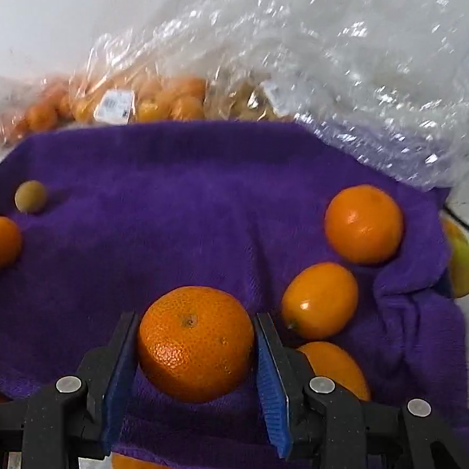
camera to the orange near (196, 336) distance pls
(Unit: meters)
That's 0.102 m.
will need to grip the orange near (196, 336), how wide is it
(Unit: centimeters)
It measures about 3.8 cm.
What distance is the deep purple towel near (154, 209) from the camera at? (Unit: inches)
9.0 in, roughly.
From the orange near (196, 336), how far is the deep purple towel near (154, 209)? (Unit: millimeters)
It comes to 139 mm.
